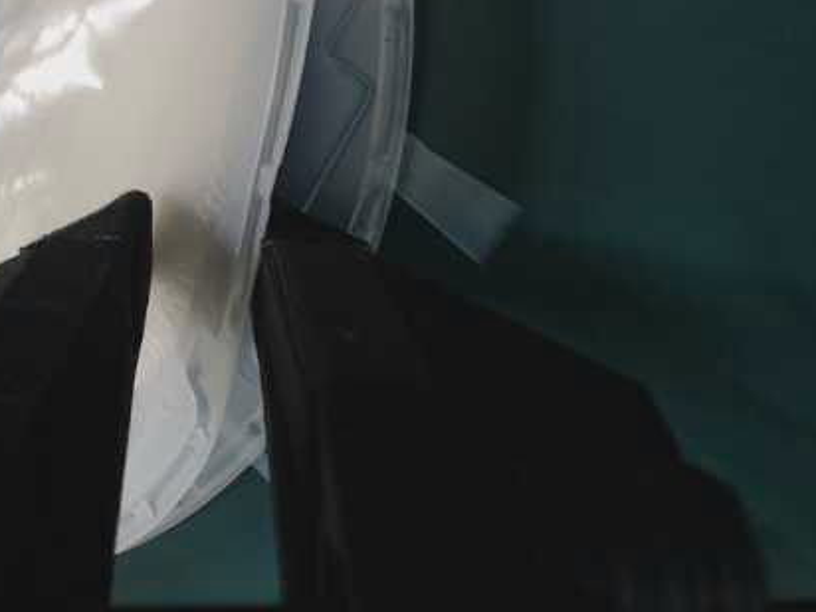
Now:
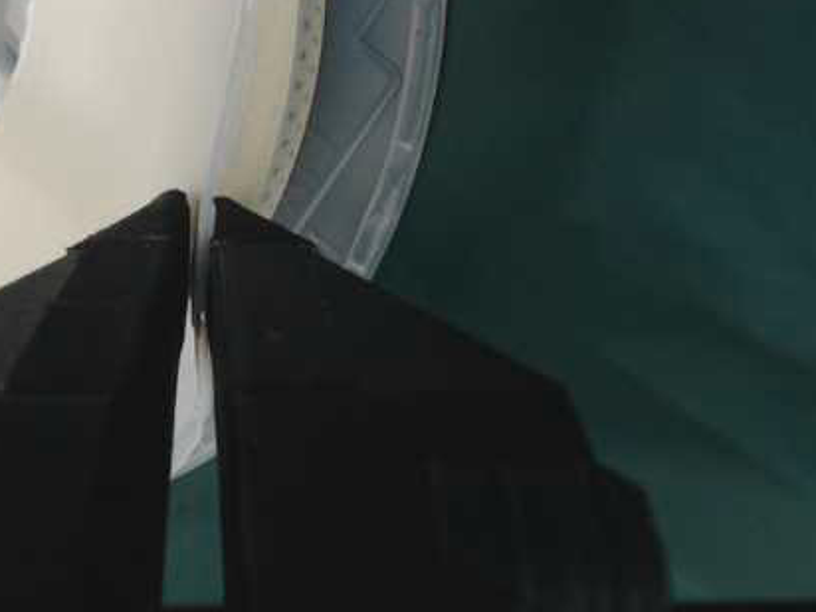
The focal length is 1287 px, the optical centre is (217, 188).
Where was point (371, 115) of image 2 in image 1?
moved
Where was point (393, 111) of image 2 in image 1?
moved
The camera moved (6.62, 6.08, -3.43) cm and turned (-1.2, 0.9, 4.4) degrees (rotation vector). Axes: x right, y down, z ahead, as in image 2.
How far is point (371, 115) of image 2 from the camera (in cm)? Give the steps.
In image 1: it moved, so can't triangulate
Depth ≈ 17.4 cm
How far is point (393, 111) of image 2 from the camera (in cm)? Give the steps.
In image 1: it moved, so can't triangulate
Depth ≈ 17.4 cm
